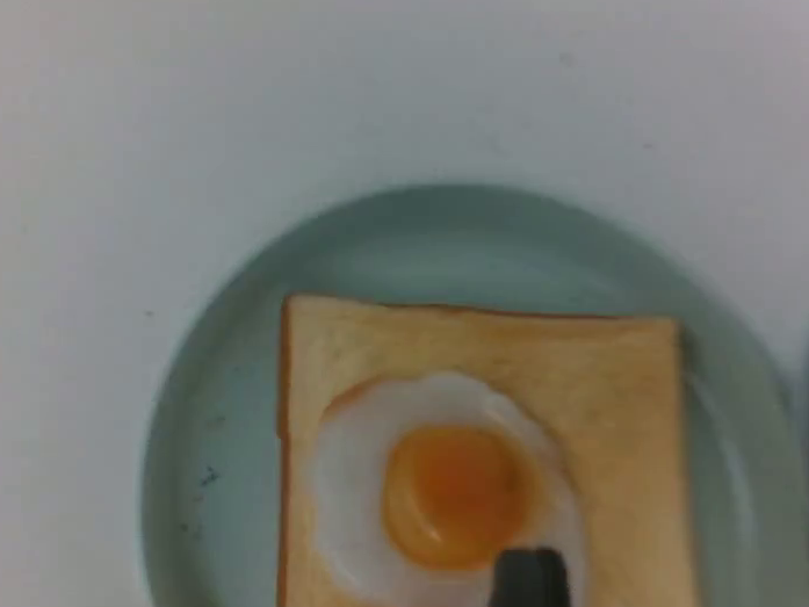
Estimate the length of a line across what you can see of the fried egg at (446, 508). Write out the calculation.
True span ≈ 6.7 cm
Edge pixels: (317, 549), (563, 472)
Apparent span = √((563 - 317)² + (549 - 472)²) = 258 px
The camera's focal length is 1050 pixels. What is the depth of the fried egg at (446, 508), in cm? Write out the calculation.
Depth = focal length × true span / apparent span = 1050 × 6.7 / 258 = 27.3 cm
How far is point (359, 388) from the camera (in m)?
0.27
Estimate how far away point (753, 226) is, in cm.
35.8
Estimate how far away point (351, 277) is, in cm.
29.9
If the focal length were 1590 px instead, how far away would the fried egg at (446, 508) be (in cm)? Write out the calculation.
Depth = focal length × true span / apparent span = 1590 × 6.7 / 258 = 41.3 cm
